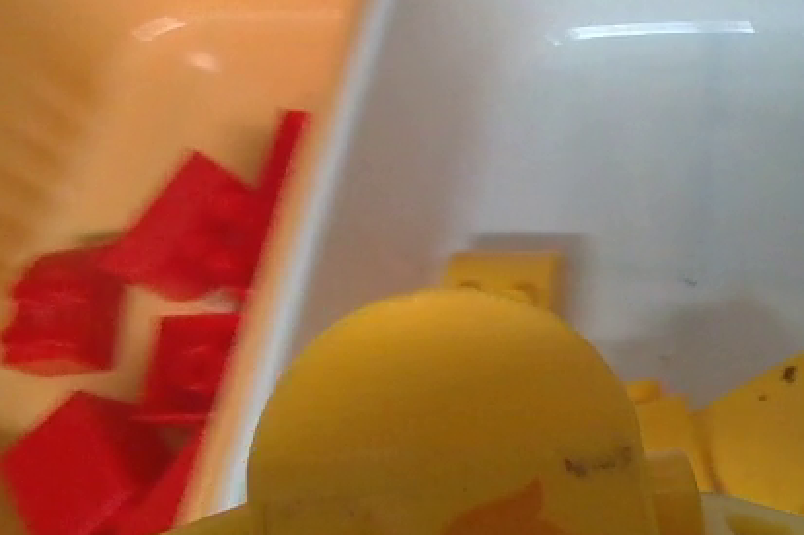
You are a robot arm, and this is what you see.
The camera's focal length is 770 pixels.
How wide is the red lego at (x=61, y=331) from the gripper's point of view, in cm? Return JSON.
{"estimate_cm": 3.2}
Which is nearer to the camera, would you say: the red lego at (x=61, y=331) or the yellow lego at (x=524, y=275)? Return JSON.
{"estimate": "yellow lego"}
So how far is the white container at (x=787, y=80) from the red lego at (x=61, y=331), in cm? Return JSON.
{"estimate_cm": 24.3}
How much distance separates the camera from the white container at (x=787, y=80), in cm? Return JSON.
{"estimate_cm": 23.3}
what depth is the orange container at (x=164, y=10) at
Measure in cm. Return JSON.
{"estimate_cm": 30.4}
